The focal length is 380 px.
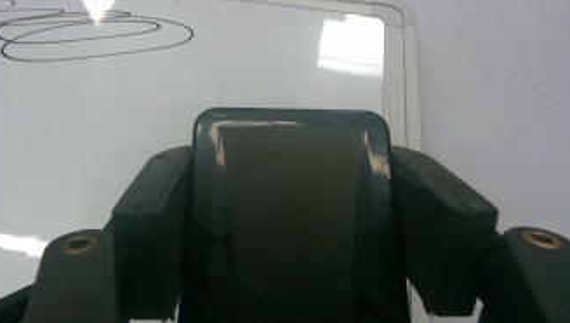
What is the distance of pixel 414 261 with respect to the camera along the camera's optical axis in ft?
0.275

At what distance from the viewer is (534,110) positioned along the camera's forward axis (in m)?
0.210

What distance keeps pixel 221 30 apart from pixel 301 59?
5.1 centimetres

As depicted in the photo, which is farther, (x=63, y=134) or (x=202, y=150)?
(x=63, y=134)

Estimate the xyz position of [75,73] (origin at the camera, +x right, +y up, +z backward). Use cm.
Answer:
(-11.0, 4.6, -19.2)

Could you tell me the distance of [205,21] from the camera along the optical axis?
222mm

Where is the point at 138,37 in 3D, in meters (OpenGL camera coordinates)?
(-0.083, 0.070, -0.211)

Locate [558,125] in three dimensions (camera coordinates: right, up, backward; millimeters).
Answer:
(141, 18, -204)

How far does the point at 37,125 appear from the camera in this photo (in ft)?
0.565

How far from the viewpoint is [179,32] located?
21.6 cm

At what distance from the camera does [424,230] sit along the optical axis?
0.081 meters

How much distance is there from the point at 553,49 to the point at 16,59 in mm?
308

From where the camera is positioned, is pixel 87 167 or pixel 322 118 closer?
pixel 322 118

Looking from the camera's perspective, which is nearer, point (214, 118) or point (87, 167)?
point (214, 118)

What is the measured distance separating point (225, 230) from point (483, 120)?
0.558 feet

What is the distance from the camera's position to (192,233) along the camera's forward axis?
85mm

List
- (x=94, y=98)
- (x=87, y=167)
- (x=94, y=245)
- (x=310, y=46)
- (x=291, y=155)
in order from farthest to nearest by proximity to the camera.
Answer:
(x=310, y=46), (x=94, y=98), (x=87, y=167), (x=291, y=155), (x=94, y=245)

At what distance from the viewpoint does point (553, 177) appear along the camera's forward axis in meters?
0.185

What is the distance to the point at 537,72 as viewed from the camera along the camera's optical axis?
8.95 inches

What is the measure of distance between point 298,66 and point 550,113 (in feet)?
0.443

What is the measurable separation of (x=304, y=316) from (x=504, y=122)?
0.573ft

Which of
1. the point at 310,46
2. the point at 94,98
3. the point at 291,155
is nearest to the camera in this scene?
the point at 291,155

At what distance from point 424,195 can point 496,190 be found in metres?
0.118
